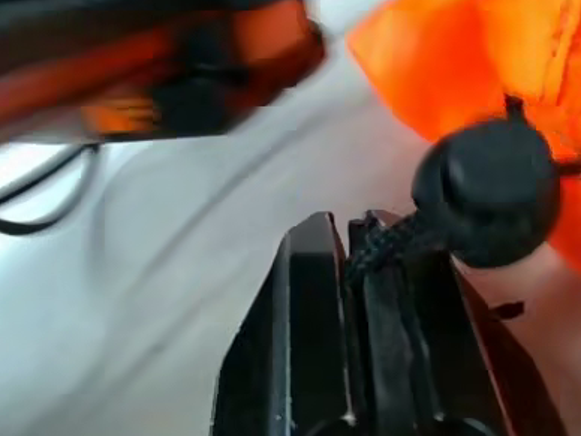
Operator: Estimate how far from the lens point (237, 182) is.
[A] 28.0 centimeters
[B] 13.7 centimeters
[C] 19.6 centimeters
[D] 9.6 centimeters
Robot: C
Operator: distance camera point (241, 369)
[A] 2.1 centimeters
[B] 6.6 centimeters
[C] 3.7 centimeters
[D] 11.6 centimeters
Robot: B
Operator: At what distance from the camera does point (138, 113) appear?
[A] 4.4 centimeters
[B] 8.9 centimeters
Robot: B
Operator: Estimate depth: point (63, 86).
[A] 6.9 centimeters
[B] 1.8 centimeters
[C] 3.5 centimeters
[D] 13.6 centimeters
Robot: A
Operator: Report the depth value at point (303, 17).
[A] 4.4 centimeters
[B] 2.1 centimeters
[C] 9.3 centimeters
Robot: C
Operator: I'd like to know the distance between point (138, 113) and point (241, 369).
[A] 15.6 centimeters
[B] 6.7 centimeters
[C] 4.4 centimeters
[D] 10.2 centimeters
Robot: C
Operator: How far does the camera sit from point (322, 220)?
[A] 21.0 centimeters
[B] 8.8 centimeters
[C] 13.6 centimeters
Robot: B
